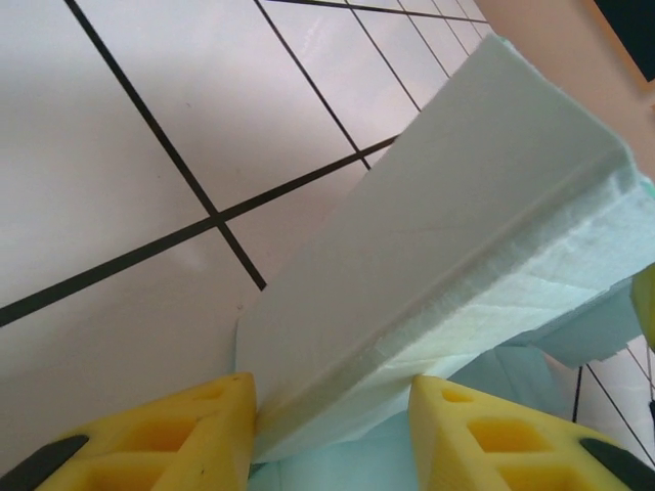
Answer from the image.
Q: Depth to the spot at pixel (225, 421), please. No need to be exact.
A: 7cm
Q: The spot at pixel (648, 371) or the spot at pixel (255, 435), which one's closer?
A: The spot at pixel (255, 435)
Q: What is the direct line distance between the spot at pixel (301, 311) and the spot at pixel (146, 219)? No need to be exact.
A: 6cm
